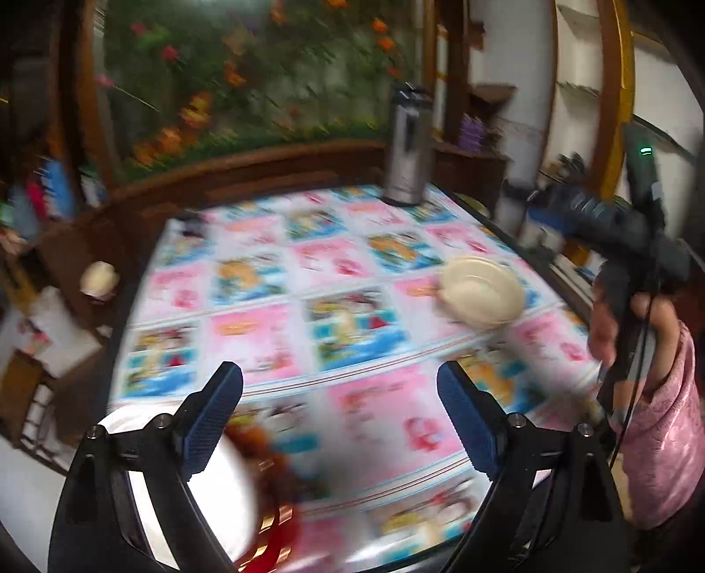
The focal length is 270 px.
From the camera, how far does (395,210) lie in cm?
64.5

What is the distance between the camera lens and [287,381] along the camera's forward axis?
0.312 meters

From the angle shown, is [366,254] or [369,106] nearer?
[366,254]

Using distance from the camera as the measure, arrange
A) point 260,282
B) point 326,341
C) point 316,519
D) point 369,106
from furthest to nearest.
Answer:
point 369,106 > point 260,282 > point 326,341 > point 316,519

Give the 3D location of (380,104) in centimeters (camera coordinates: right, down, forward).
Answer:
(23.4, -103.7, 126.4)

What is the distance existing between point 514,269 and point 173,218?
87.2cm

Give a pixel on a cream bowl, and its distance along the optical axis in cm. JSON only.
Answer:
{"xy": [483, 291], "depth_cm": 42.1}

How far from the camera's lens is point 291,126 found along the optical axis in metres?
1.208

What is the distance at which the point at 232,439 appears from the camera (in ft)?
0.824

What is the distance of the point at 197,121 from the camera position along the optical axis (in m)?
1.000

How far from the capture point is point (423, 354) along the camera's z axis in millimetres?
338

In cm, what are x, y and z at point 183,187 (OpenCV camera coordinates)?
(-78.6, -51.4, 114.1)

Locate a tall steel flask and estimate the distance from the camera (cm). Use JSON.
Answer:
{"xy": [406, 146], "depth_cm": 53.9}

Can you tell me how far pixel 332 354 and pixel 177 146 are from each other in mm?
1323

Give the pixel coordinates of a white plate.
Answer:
(146, 494)

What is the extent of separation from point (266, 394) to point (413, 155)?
56.8 centimetres

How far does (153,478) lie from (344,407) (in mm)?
260

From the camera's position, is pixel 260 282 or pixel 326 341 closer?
pixel 326 341

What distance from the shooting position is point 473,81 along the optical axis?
1.240 m

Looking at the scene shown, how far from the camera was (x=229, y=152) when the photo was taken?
1176 mm
